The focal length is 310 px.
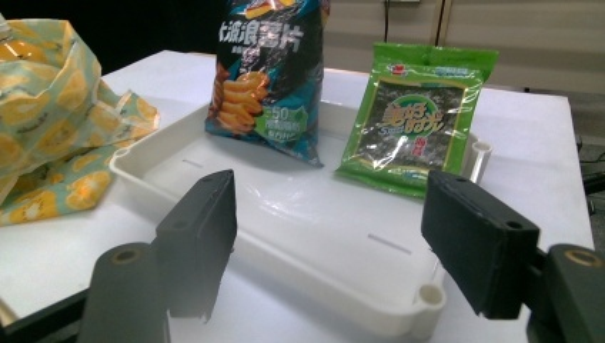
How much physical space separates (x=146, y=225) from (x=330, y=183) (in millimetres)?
177

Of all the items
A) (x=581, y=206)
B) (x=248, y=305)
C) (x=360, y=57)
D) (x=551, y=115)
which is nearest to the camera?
(x=248, y=305)

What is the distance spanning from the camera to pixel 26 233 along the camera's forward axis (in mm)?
292

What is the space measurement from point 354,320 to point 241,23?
0.910 ft

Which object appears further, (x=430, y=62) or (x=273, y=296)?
(x=430, y=62)

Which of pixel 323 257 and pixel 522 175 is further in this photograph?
pixel 522 175

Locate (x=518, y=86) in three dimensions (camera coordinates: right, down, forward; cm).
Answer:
(95.4, -37.0, 135.3)

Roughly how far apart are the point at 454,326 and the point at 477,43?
4.818 ft

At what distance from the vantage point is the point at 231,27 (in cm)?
31.0

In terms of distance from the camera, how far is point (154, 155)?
1.148 ft

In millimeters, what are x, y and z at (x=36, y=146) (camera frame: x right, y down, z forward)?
(-272, -25, 315)

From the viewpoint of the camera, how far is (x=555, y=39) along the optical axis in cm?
120.1

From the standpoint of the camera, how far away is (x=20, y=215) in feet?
0.987

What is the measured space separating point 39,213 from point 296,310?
0.901ft

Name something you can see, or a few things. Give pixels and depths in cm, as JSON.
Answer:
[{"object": "cloth bag", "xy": [49, 107], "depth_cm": 30.9}, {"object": "chips bag", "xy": [267, 79], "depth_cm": 29.6}]

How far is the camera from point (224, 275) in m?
0.235

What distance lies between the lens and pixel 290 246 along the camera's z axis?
0.825 ft

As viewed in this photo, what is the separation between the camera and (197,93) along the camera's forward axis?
0.528m
